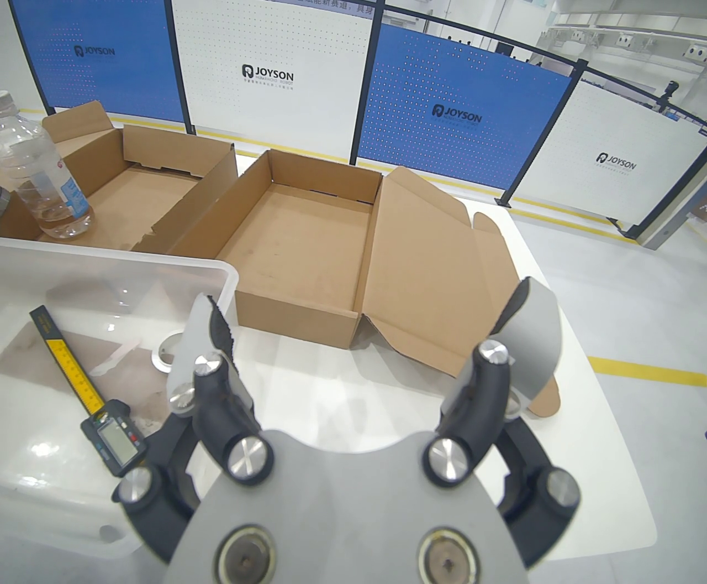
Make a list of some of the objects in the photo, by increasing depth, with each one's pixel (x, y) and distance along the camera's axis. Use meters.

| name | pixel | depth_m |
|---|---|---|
| white tape roll | [162, 357] | 0.260 |
| cardboard box | [316, 248] | 0.408 |
| cardboard box | [131, 177] | 0.452 |
| white barrier panel | [260, 73] | 1.943 |
| blue barrier panel | [446, 107] | 1.975 |
| white barrier panel | [607, 154] | 1.980 |

